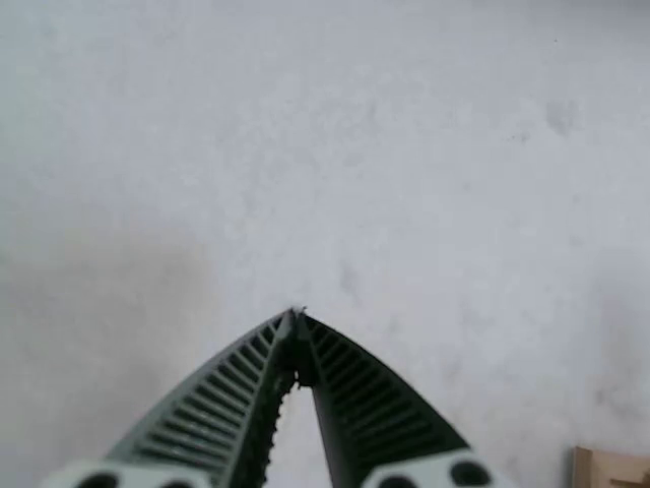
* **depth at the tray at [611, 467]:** 17.7 cm
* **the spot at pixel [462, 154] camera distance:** 19.3 cm
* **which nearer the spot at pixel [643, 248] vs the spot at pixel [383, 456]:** the spot at pixel [383, 456]
